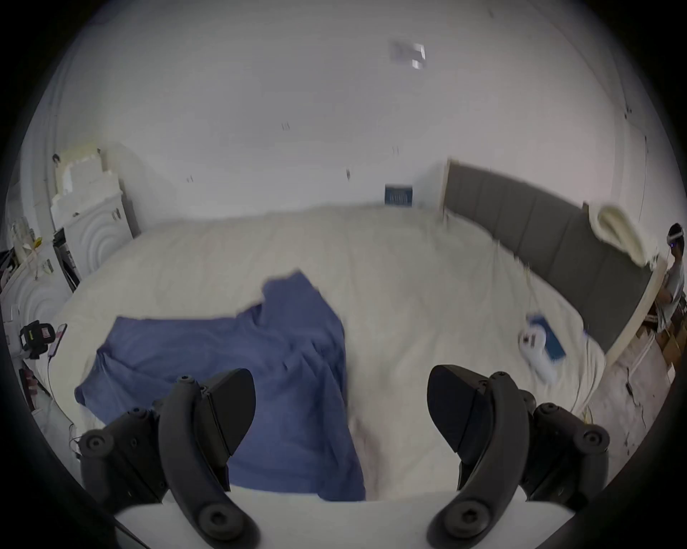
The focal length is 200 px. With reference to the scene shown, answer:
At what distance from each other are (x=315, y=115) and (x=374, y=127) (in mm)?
326

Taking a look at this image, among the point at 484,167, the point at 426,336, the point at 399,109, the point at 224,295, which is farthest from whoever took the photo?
the point at 484,167

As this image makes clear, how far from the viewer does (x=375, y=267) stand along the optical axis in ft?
1.887

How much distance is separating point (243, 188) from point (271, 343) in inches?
40.20

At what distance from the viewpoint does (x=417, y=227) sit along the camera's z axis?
32.65 inches

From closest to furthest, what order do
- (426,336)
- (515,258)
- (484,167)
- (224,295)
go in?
1. (426,336)
2. (224,295)
3. (515,258)
4. (484,167)

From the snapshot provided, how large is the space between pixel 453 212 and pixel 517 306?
71.4cm

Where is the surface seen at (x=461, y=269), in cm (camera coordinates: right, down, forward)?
(36.3, -1.7, 56.2)

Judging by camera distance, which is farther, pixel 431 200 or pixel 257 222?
pixel 431 200

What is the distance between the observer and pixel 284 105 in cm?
79.7

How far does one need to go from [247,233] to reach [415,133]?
1.050 m

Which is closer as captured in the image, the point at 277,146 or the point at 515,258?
the point at 515,258

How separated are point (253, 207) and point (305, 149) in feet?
1.483

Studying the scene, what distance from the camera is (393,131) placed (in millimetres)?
934

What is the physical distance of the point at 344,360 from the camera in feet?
1.083

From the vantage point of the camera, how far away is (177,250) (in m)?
0.678

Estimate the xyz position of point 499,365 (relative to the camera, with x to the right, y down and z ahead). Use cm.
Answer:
(31.2, 18.1, 30.2)

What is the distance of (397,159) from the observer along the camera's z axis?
1028 mm

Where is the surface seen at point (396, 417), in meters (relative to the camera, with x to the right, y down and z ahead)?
(0.080, 0.215, 0.252)

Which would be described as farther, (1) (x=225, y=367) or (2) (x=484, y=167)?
(2) (x=484, y=167)

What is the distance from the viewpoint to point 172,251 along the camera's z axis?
0.665m

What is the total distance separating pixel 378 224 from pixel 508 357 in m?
0.693

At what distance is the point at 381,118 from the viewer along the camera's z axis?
0.889 m
